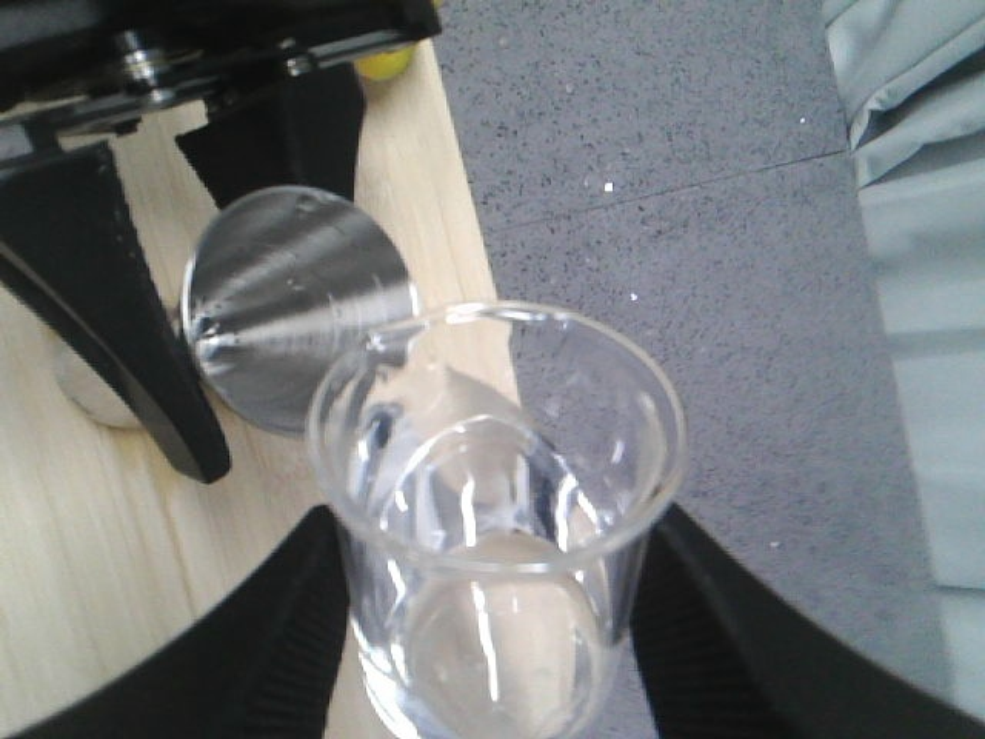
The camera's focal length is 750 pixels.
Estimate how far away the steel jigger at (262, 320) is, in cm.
14.0
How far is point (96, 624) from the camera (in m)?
0.227
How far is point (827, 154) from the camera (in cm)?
50.5
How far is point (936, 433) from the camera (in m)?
0.541
